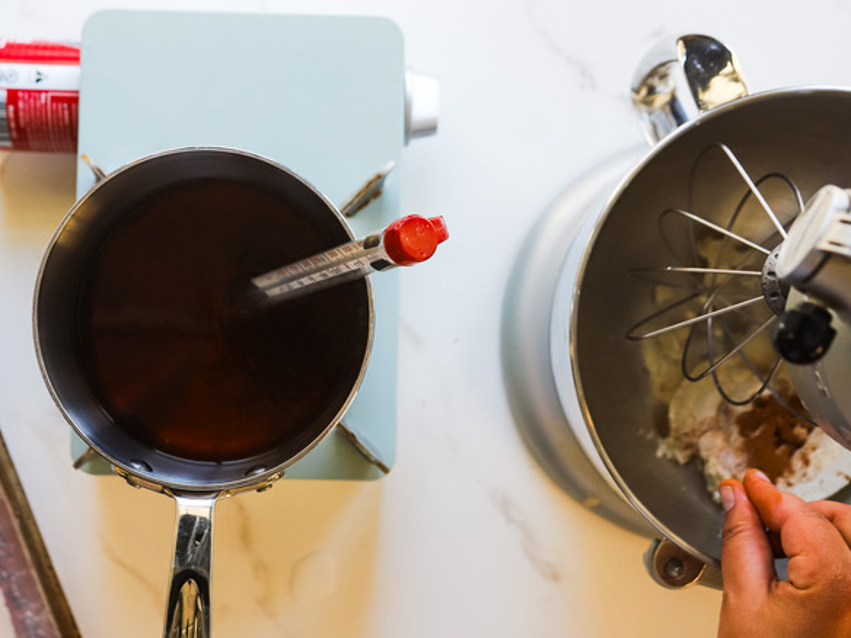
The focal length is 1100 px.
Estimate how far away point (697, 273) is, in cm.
63.2
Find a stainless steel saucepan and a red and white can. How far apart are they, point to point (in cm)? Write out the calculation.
Stainless steel saucepan: at (161, 380), depth ≈ 56.4 cm
Red and white can: at (25, 95), depth ≈ 61.3 cm
Difference across the image ≈ 17.6 cm
Depth difference = 61.3 − 56.4 = 4.9 cm
Straight-line distance = √(difference across the image² + depth difference²) = √(17.6² + 4.9²) = 18.3 cm
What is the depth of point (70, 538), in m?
0.652
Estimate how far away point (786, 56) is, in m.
0.693
